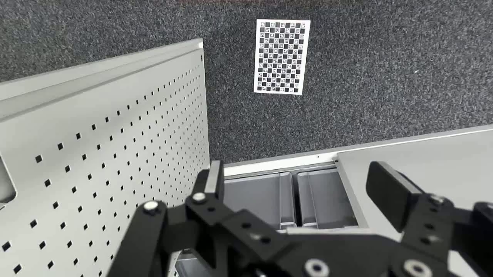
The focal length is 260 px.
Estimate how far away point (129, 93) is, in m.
0.558
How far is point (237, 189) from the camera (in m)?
1.214
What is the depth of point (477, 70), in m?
1.046
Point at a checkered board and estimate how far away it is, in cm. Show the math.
Location: (281, 34)
Edge pixels: (280, 93), (283, 19)
Apparent span = sqrt((283 - 280)^2 + (93 - 19)^2) = 74 px
True span: about 30.1 cm
Depth = focal length * true span / apparent span = 260 * 30.1 / 74 = 105.8 cm
